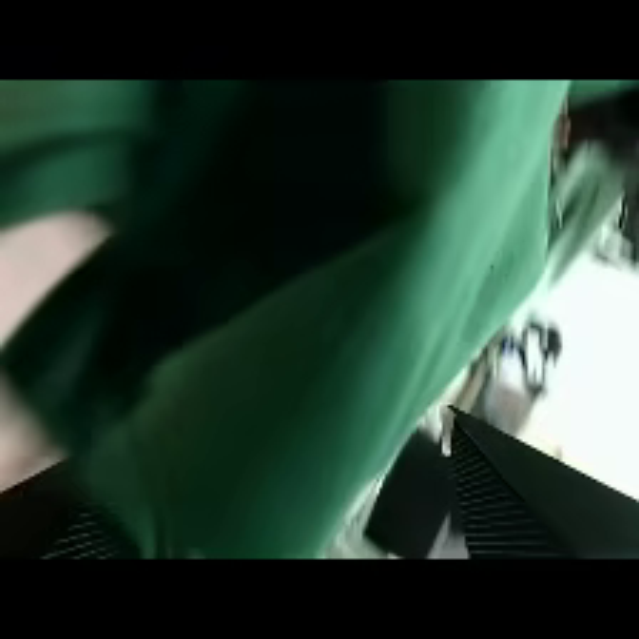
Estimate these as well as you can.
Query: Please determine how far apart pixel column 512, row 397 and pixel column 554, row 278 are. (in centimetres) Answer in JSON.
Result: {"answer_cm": 234.2}
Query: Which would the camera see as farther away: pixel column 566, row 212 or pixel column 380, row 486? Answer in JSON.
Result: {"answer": "pixel column 566, row 212"}
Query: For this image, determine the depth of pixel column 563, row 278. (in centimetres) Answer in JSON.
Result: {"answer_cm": 82.1}
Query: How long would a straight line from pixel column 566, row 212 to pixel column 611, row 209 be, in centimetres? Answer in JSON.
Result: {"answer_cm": 4.8}
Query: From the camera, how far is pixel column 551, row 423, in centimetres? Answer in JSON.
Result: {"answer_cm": 324.6}
